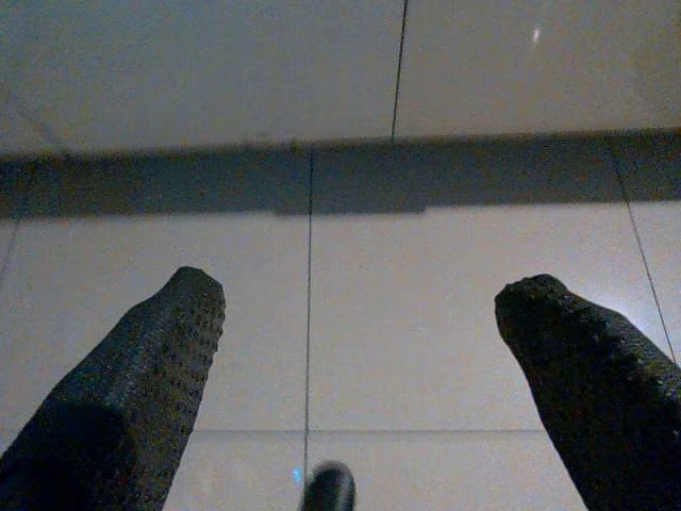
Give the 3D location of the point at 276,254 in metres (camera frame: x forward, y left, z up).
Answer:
(0.771, 0.113, -0.007)

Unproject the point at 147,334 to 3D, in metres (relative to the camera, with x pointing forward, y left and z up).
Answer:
(0.071, 0.032, -0.014)

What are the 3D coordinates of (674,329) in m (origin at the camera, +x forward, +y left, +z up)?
(0.681, -0.531, -0.124)

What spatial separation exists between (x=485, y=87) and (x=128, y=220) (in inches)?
26.51

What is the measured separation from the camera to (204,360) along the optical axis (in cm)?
8.7

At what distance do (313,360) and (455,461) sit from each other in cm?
25.8

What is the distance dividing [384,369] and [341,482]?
6.78 inches

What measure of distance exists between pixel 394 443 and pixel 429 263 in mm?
294

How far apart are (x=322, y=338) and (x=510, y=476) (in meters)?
0.339

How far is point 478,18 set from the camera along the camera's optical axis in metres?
0.518

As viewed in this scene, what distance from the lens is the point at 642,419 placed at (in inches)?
2.37

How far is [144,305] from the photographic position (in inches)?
3.19

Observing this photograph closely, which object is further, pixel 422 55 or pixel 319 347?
pixel 319 347

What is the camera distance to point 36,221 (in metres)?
0.838

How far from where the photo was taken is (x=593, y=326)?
0.072 m

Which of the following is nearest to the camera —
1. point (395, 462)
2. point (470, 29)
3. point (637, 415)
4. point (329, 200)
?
point (637, 415)

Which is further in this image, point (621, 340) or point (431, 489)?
point (431, 489)

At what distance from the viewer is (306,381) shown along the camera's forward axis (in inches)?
26.90

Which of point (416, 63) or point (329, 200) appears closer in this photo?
point (416, 63)

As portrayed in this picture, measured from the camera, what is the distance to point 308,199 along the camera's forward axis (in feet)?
2.656

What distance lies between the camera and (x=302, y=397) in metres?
0.674

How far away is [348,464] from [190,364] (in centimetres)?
63.0

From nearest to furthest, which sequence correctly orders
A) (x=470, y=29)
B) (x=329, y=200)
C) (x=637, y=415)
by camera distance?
1. (x=637, y=415)
2. (x=470, y=29)
3. (x=329, y=200)
